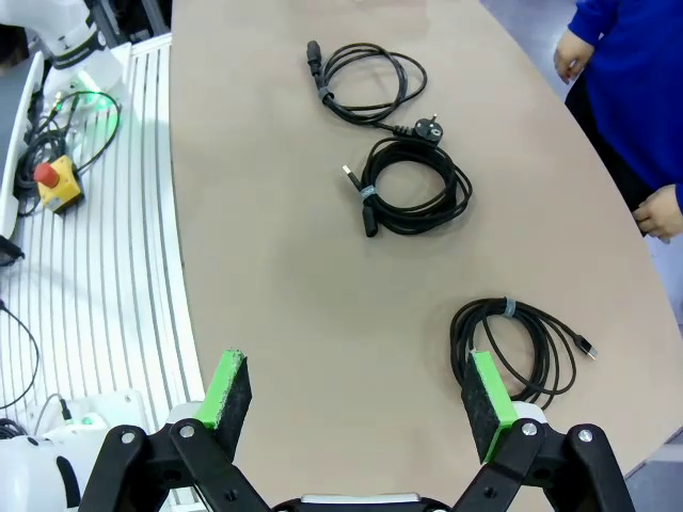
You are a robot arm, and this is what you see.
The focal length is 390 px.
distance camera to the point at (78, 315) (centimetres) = 53.4
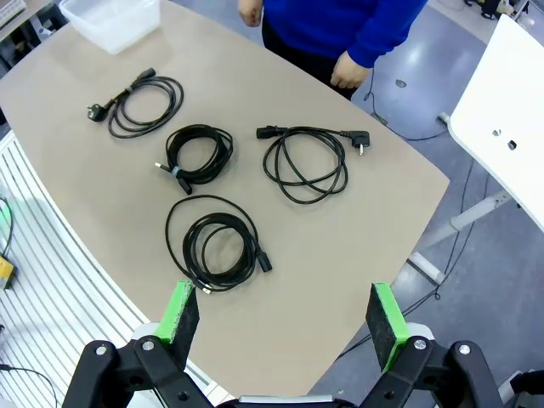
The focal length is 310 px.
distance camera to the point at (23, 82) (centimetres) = 63.8
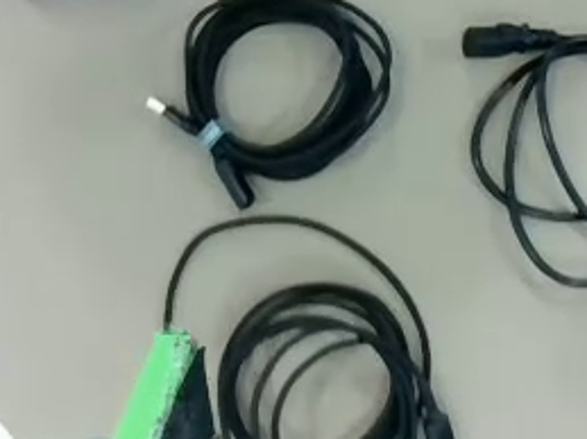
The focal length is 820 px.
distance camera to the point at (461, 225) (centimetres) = 50.0
